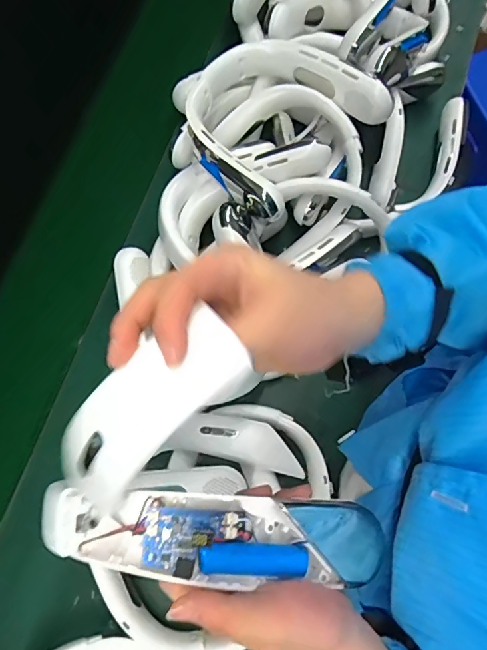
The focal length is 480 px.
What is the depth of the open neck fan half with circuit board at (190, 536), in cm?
30.0
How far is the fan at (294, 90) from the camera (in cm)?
55.0
